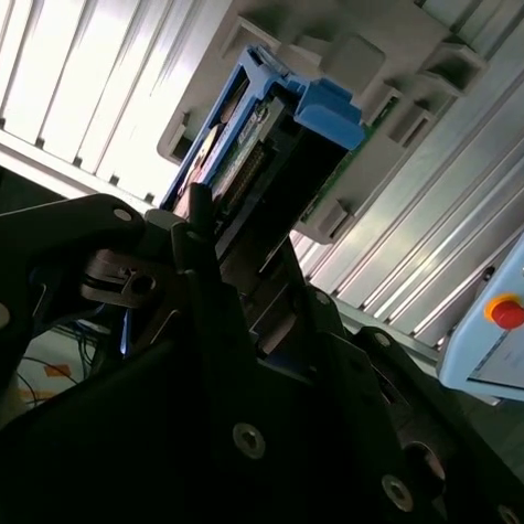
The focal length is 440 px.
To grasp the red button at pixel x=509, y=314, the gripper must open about 3 cm.
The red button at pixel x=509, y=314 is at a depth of 44 cm.
